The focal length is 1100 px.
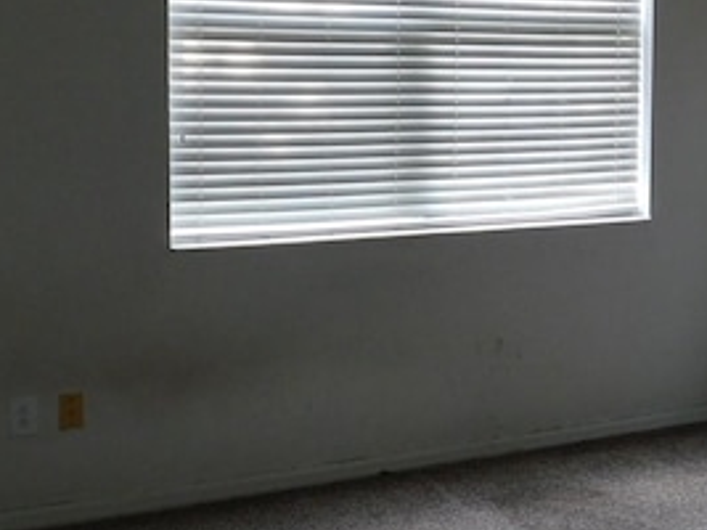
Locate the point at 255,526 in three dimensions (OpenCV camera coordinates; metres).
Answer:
(-0.27, 0.73, 3.27)

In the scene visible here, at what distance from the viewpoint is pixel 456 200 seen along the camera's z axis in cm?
365

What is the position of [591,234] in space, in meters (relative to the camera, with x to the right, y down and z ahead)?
(0.83, -0.11, 3.82)

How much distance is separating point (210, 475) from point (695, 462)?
1.59 m

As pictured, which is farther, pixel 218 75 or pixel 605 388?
pixel 605 388

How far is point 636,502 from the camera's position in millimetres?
3392

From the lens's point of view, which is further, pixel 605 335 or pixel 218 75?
pixel 605 335

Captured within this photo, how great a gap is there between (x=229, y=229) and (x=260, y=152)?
0.25 m

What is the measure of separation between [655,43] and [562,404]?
1.31 metres

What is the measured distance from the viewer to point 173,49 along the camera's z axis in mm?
3223

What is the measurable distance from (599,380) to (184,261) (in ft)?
5.11

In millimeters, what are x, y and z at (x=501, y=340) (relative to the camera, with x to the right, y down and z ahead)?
(504, 251, 3749)

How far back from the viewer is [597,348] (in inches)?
153

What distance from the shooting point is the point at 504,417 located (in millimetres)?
3801

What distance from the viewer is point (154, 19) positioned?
315 centimetres

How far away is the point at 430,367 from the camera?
3.66m

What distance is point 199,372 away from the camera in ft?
11.1

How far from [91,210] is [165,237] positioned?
23 centimetres

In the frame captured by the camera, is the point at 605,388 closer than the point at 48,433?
No

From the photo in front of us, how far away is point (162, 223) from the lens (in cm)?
327

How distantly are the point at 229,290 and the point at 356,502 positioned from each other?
75cm
